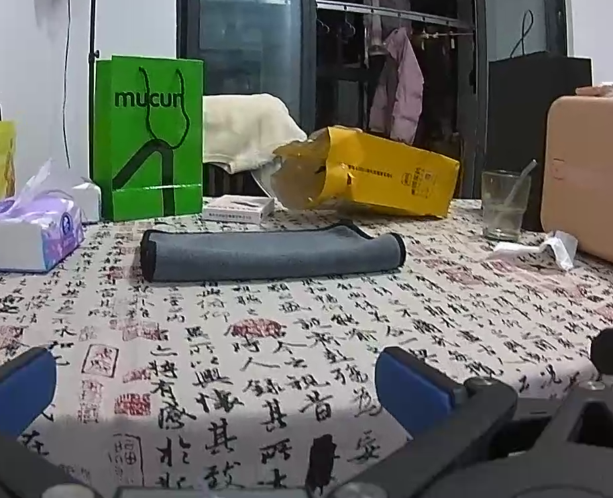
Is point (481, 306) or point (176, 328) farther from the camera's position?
point (481, 306)

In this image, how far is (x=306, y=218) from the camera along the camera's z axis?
866mm

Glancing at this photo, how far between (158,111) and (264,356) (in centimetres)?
55.8

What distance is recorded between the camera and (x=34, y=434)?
0.249 metres

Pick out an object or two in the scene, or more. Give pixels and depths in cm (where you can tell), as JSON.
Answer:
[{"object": "towel", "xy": [271, 254], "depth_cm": 53.4}, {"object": "fallen yellow bag", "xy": [373, 174], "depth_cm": 81.7}, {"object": "tissue pack", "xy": [25, 234], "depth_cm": 47.1}, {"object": "small flat box", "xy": [239, 207], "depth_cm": 82.0}, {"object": "glass", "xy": [504, 203]}, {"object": "green paper bag", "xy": [148, 136], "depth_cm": 77.6}]

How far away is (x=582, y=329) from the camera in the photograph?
423 millimetres

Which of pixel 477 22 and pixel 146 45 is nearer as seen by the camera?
pixel 146 45

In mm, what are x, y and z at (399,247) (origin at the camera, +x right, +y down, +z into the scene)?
(109, -1, 582)

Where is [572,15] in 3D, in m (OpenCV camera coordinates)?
(1.763, -1.424, 2.613)

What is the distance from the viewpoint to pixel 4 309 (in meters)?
0.389

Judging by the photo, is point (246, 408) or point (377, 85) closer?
point (246, 408)

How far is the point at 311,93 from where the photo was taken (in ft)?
8.099

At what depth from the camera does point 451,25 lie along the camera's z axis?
333.1cm

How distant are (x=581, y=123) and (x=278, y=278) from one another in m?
0.516

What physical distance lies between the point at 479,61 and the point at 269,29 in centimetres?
119.4

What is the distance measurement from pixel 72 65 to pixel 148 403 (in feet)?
6.552

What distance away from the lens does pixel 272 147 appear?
1.739 metres

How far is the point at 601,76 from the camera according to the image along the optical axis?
108.54 inches
